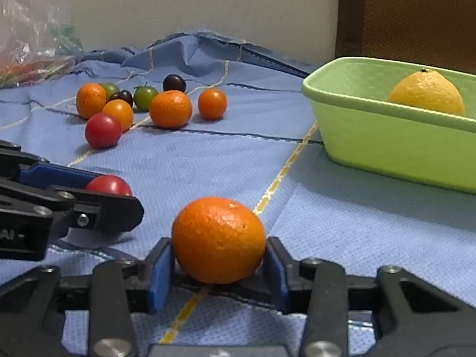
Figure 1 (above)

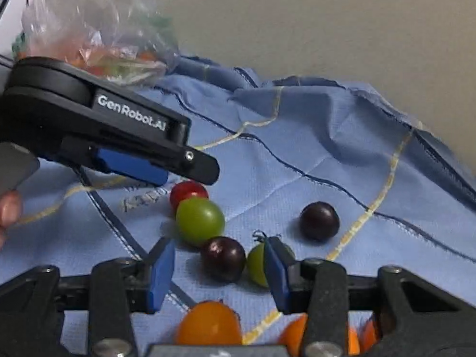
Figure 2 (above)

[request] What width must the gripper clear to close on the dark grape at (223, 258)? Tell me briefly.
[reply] Roughly 1.0 inches.
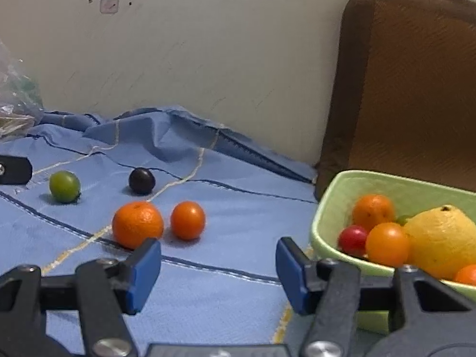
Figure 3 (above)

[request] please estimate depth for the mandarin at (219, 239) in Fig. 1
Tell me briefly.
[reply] Roughly 4.9 inches from the viewpoint.
